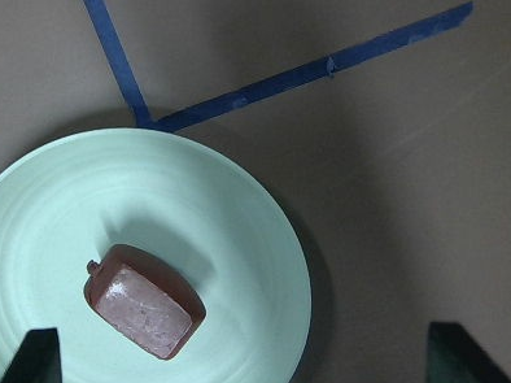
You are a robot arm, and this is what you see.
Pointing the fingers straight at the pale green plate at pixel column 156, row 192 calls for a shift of 3.4 cm left and 0.0 cm up.
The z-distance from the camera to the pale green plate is 33.8 cm.
